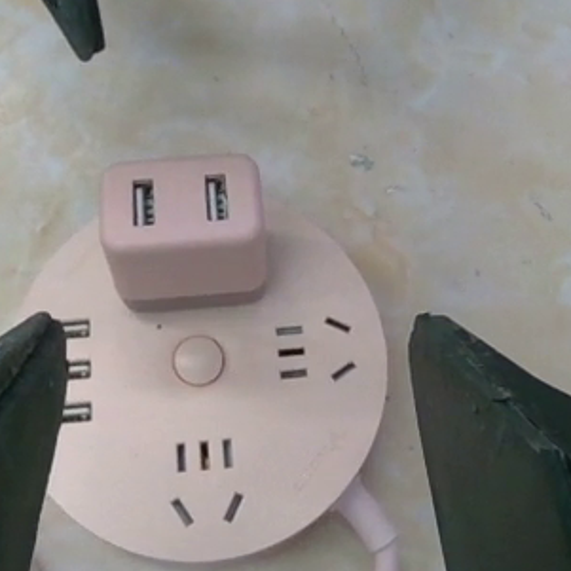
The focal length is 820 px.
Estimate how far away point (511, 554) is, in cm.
9.5
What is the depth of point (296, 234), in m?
0.248
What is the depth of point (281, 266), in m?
0.244
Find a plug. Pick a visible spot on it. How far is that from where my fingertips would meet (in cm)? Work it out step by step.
Where the fingertips would meet: pixel (242, 337), depth ~ 14.9 cm
Plug: pixel (183, 203), depth ~ 20.1 cm
Ahead = object depth - fingertip depth = 20.1 - 14.9 = 5.2 cm
Right of the fingertips ~ -1.6 cm
Down from the fingertips ~ -2.5 cm
Straight-line distance = sqrt(ahead**2 + right**2 + down**2) = sqrt(5.2**2 + (-1.6)**2 + (-2.5)**2) = 6.0 cm
